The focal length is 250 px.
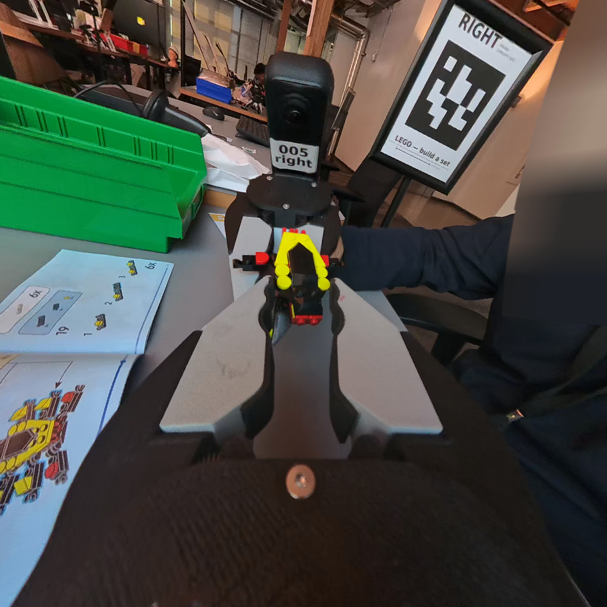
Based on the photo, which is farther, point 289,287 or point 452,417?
point 289,287

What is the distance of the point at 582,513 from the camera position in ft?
0.671

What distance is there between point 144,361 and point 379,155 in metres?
0.685

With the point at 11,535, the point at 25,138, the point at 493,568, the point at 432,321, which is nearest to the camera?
the point at 493,568

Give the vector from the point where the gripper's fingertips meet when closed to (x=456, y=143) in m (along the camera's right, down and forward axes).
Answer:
(0.372, -0.375, 0.467)

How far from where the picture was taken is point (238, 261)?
165 mm

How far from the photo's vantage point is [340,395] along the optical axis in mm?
71

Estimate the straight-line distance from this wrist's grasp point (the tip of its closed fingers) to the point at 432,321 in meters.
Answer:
0.381

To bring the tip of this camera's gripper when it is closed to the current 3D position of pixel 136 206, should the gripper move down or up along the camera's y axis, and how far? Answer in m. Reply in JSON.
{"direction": "up", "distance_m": 0.085}

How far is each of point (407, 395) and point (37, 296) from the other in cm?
28.3

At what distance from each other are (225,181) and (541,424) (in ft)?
1.756

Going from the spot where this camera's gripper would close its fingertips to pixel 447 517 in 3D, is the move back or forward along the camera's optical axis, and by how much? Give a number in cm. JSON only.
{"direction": "back", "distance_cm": 10.7}

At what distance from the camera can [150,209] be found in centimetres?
26.6

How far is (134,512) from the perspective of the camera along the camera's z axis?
1.79 inches

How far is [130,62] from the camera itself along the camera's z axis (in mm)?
3741

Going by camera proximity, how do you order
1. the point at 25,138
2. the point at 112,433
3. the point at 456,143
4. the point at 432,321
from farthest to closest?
the point at 456,143, the point at 432,321, the point at 25,138, the point at 112,433

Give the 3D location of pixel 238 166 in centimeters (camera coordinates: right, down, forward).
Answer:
(-11.1, -23.4, 43.3)

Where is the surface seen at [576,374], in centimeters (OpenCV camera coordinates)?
(25.8, 6.7, 24.1)

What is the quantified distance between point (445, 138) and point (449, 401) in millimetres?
754

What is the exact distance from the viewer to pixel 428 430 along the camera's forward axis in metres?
0.062

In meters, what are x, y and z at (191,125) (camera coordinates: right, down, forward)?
(-0.266, -0.421, 0.603)

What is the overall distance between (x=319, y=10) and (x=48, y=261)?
379.2cm

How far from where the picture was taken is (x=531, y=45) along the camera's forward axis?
20.26 inches

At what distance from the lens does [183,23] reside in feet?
9.071

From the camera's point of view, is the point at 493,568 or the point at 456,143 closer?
the point at 493,568

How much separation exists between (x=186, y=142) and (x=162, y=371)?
1.445ft

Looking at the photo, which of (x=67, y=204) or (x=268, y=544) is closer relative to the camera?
(x=268, y=544)
